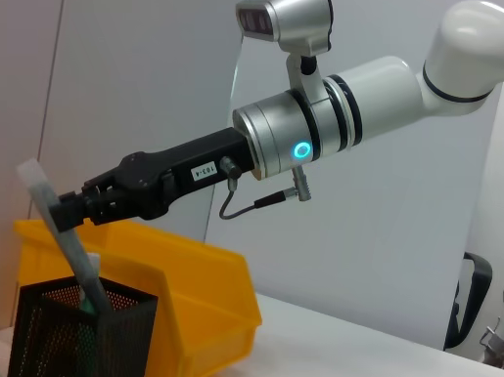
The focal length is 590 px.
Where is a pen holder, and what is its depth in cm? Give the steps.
Location: (77, 362)
Edges: (13, 342), (146, 362)
Size in the image = √((146 - 13)² + (362 - 342)²) = 134 px
Physical size ≈ 9.6 cm
Distance from the camera = focal length · physical size / size in the image = 590 · 9.6 / 134 = 42.3 cm
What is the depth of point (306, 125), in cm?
48.3
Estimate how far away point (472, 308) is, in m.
2.171
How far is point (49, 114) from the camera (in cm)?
61.5
